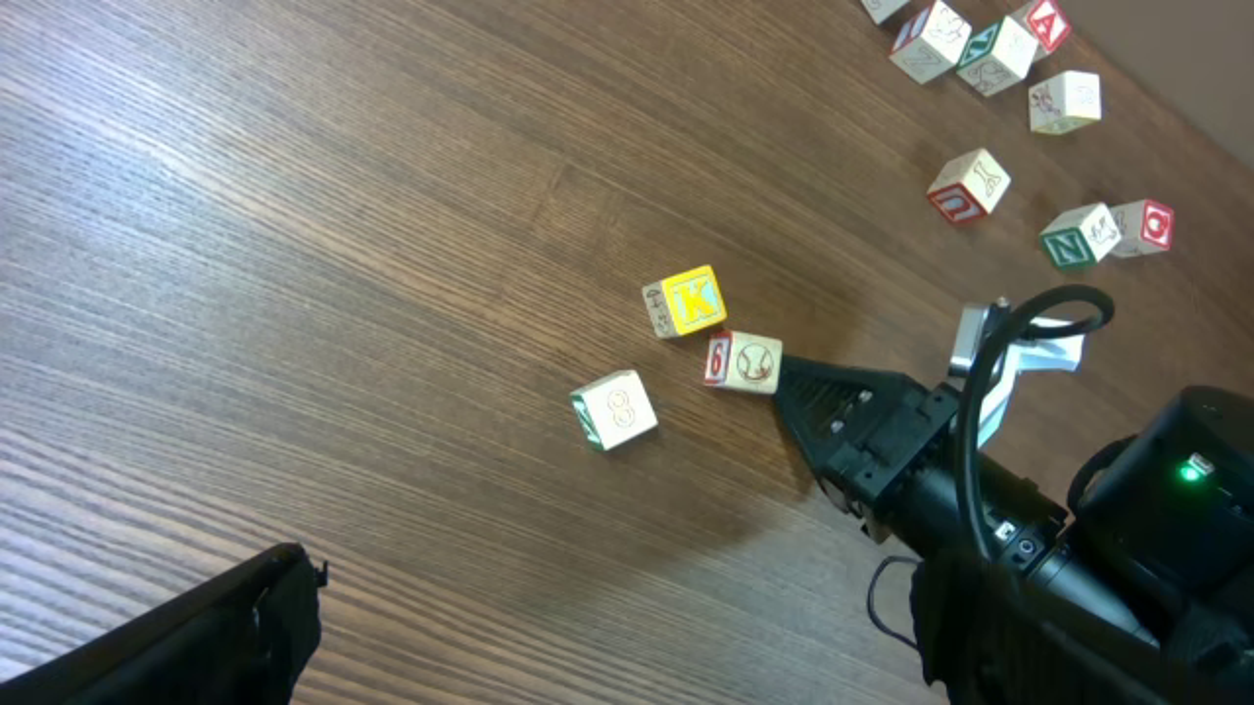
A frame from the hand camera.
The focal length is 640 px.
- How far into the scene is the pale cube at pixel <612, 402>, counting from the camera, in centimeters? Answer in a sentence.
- Looking through the camera, the pale cube at pixel <612, 402> is about 30.6 centimeters away.
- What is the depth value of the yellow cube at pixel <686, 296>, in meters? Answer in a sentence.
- The yellow cube at pixel <686, 296> has a depth from the camera of 0.321 meters.
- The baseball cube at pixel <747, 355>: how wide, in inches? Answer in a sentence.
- Width-wise, the baseball cube at pixel <747, 355> comes in at 1.5 inches.
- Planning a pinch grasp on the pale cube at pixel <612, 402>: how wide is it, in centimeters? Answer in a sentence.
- The width across the pale cube at pixel <612, 402> works out to 3.3 centimeters.
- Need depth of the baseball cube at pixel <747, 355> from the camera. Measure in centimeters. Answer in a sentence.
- The distance between the lens and the baseball cube at pixel <747, 355> is 33.1 centimeters.
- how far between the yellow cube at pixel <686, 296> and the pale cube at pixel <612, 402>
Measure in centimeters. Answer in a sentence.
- The distance separating the yellow cube at pixel <686, 296> and the pale cube at pixel <612, 402> is roughly 6.6 centimeters.
